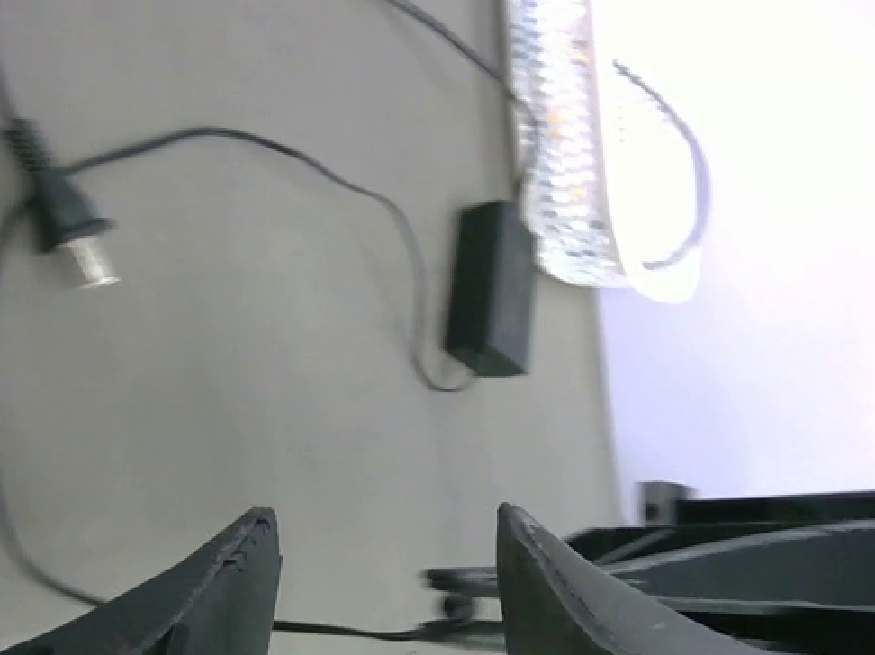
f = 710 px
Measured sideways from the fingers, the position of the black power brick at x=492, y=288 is 6.8 centimeters right.
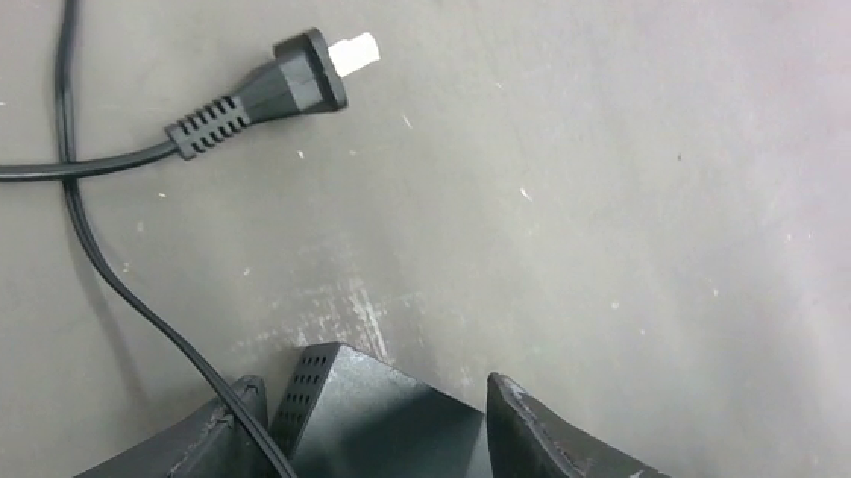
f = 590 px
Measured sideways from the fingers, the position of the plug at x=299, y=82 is 1.9 centimeters left.
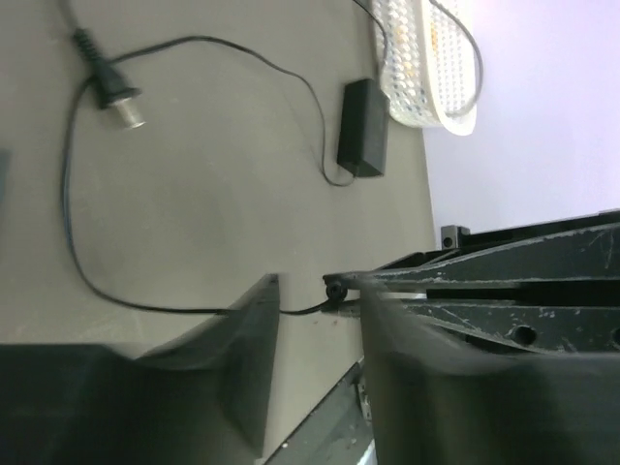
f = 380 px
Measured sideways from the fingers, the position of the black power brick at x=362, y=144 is 5.1 centimeters right.
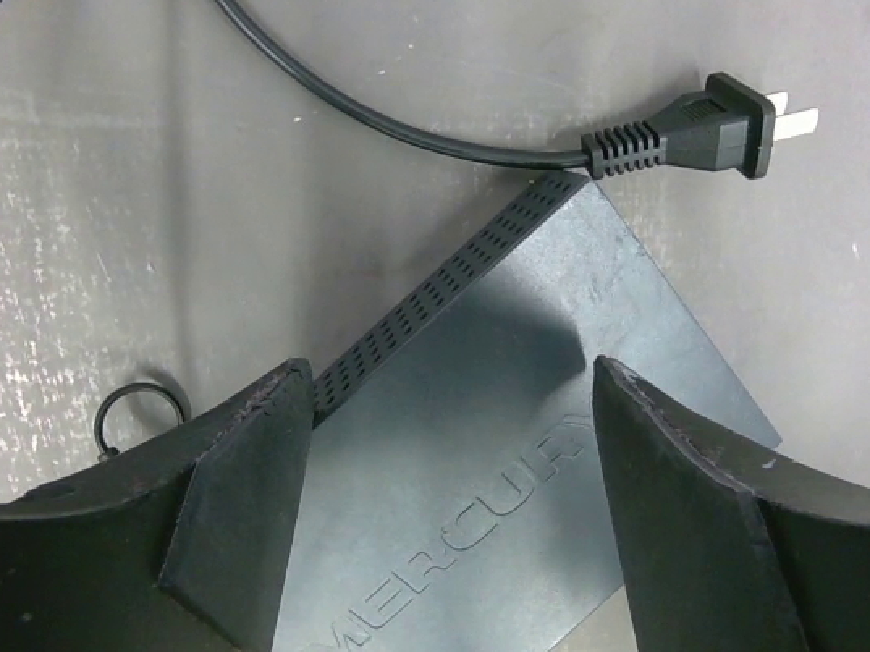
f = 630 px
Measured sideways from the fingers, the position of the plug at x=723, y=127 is 6.3 centimeters right.
